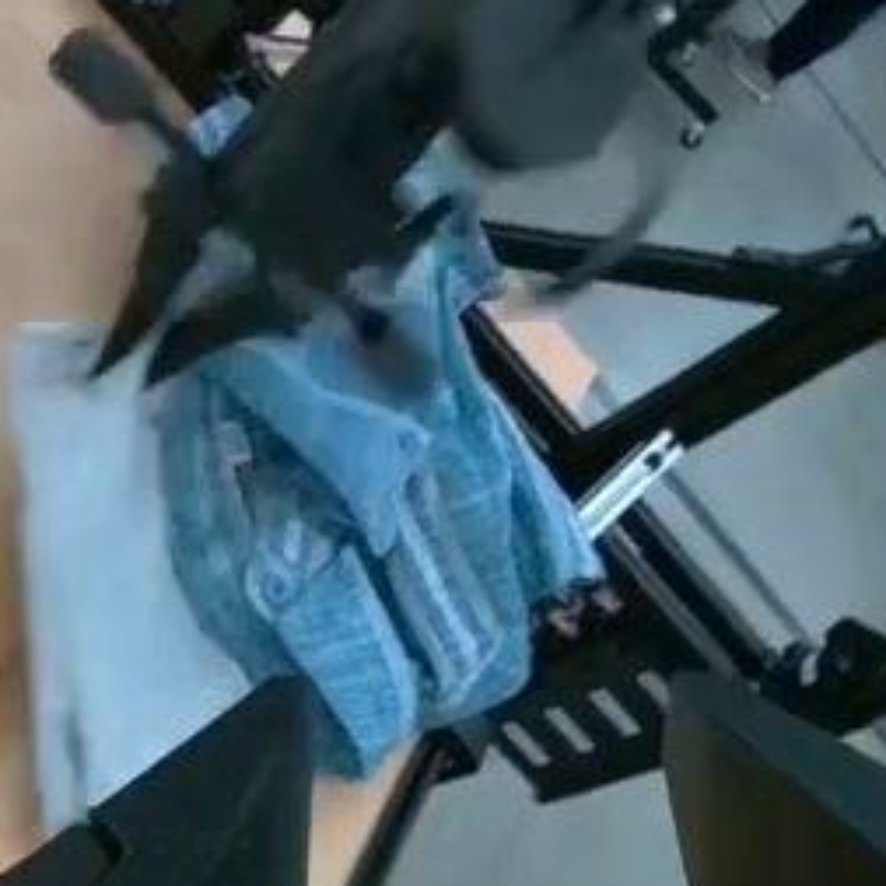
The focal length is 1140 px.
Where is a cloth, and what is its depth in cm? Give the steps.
Location: (379, 537)
Endpoints: (173, 541), (514, 423)
Span in the image = √((514 - 173)² + (541 - 423)²) = 361 px
Physical span ≈ 18.2 cm
Depth = focal length · physical span / span in the image = 1140 · 18.2 / 361 = 57.5 cm
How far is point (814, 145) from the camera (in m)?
4.802
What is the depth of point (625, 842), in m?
2.184
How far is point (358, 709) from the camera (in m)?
0.519
